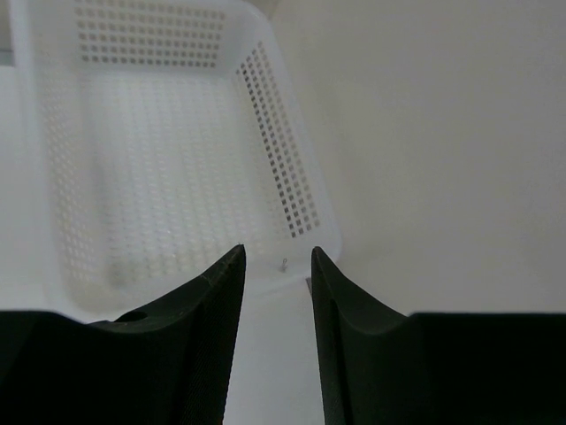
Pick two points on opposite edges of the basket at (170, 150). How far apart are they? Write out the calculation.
Actual size ≈ 25.7 cm
Edges: (29, 162), (302, 124)
Size in pixels = √((302 − 29)² + (162 − 124)²) = 276 px
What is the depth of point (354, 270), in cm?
39.6
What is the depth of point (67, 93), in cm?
36.0
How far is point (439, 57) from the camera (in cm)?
26.5
